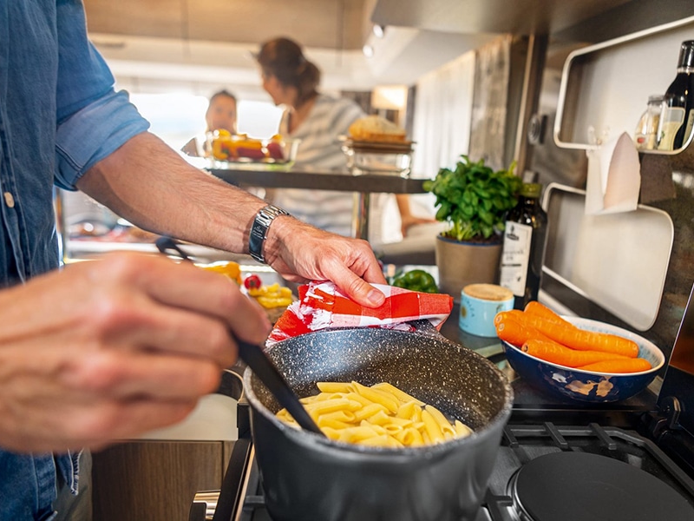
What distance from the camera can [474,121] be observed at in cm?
195

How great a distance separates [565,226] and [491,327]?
0.38 meters

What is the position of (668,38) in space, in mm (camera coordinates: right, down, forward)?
(526, -363, 827)

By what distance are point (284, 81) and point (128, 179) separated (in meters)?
1.57

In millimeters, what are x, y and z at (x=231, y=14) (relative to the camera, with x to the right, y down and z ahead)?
(-733, -1560, 3297)

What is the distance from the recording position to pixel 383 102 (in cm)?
426

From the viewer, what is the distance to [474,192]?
1.04 metres

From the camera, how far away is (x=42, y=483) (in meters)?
0.61

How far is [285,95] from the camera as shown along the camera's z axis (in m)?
2.26

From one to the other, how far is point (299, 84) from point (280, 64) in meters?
0.11

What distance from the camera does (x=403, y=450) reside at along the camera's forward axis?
31 centimetres

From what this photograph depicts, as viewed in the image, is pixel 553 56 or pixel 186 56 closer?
pixel 553 56

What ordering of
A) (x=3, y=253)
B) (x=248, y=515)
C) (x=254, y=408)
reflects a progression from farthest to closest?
(x=3, y=253), (x=248, y=515), (x=254, y=408)

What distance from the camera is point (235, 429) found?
970mm

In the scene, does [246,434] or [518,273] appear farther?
[518,273]

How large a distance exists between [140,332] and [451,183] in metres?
0.90

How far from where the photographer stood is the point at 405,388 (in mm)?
544

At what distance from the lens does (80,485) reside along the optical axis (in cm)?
77

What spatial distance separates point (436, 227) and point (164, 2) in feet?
8.13

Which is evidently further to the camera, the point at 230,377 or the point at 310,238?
the point at 230,377

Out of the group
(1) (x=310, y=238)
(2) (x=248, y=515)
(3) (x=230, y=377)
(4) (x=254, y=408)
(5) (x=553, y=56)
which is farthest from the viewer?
(5) (x=553, y=56)

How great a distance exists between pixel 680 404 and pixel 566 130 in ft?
2.36

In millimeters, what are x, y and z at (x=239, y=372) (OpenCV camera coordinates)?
(-179, 187, 872)
